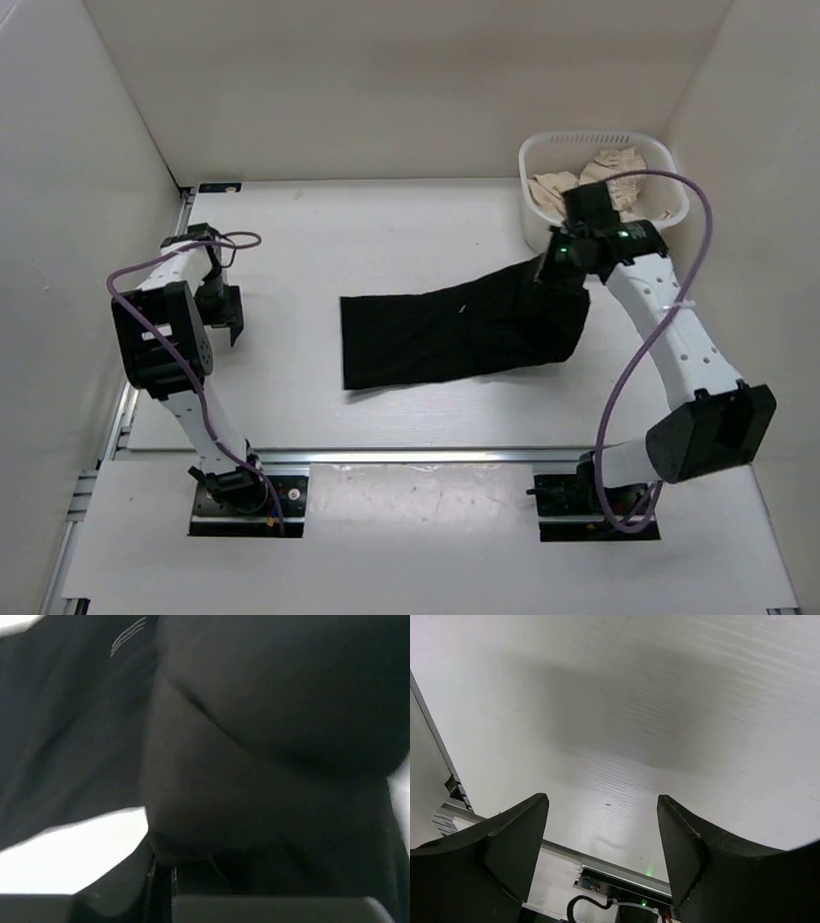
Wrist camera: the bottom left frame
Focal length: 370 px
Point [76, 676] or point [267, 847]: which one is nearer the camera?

point [267, 847]

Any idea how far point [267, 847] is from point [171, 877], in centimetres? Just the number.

4.6

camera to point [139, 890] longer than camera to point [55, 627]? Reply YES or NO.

NO

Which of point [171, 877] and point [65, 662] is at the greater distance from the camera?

point [65, 662]

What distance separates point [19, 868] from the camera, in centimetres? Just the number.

46.9

